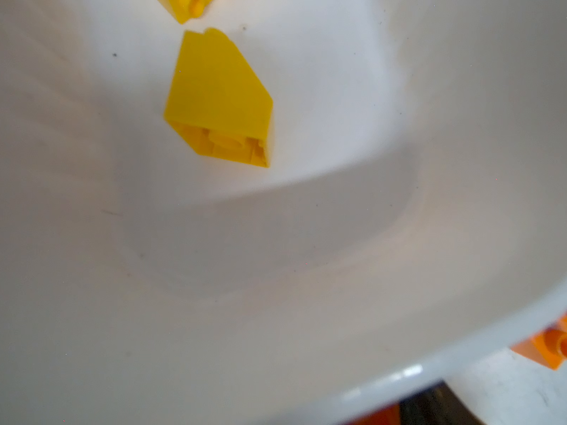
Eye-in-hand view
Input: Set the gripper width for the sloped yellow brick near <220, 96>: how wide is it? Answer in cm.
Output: Roughly 3.1 cm.
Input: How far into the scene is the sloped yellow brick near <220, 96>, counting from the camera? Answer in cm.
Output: The camera is 7.4 cm from the sloped yellow brick near <220, 96>.
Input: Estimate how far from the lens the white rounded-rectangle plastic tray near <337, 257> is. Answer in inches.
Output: The depth is 4.1 in.
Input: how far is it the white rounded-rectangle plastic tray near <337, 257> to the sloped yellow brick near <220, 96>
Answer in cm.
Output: Around 7.2 cm.
